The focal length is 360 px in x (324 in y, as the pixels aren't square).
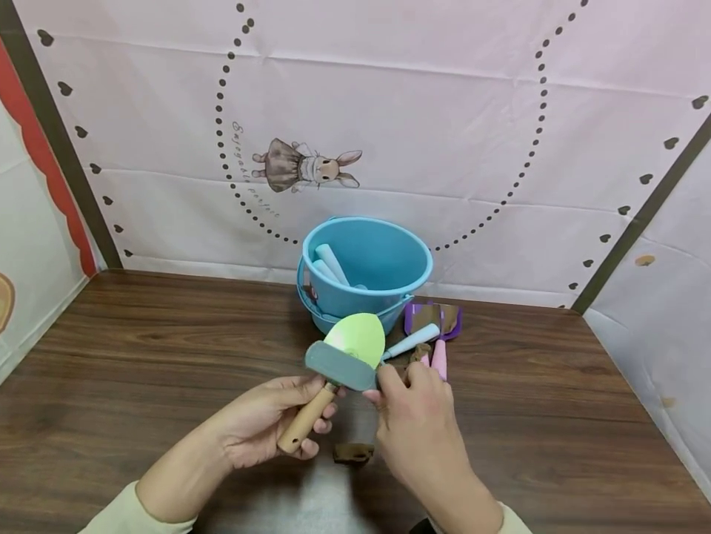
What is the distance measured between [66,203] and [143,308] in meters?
0.226

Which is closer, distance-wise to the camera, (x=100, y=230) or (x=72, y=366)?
(x=72, y=366)

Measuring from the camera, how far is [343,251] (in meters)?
0.664

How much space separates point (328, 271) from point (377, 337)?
0.646 ft

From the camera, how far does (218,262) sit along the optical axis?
2.282 feet

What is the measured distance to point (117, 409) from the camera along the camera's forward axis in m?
0.490

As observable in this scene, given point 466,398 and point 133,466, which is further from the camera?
point 466,398

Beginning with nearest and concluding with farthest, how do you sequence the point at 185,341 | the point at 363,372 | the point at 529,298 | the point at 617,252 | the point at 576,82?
1. the point at 363,372
2. the point at 576,82
3. the point at 185,341
4. the point at 617,252
5. the point at 529,298

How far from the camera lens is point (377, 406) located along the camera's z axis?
384 millimetres

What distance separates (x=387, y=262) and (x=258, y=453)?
0.394 metres

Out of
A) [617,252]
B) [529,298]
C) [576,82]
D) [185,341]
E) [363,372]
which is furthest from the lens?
[529,298]

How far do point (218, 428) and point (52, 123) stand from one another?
0.530 m

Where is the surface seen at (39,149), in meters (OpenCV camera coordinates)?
(-0.454, -0.188, 0.498)

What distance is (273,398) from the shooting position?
36.3 cm

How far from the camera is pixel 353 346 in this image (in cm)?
42.2

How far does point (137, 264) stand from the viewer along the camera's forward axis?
0.695 meters

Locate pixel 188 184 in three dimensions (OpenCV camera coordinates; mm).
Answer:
(-272, -150, 576)

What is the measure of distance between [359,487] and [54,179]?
2.153 feet

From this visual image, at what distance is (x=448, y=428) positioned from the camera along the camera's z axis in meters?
0.348

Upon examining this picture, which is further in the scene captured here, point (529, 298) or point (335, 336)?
point (529, 298)

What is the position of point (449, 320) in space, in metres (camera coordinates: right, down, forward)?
(0.173, 0.110, 0.677)

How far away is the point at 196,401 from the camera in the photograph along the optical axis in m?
0.508

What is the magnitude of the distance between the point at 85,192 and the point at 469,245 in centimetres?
67.9
